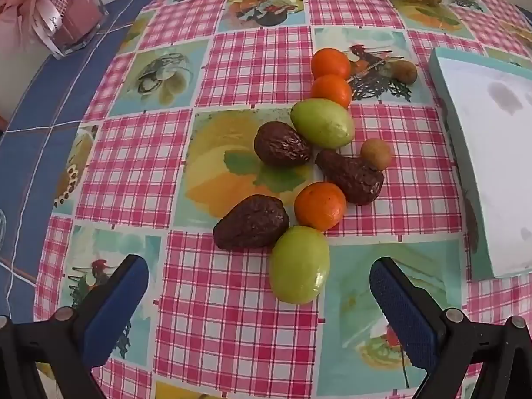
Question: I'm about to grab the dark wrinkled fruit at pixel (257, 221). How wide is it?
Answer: Roughly 3.5 cm

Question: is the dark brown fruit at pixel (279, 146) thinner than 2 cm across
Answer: No

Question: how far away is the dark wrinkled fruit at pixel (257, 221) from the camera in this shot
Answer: Roughly 17.3 cm

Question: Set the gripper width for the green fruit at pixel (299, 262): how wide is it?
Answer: Roughly 3.8 cm

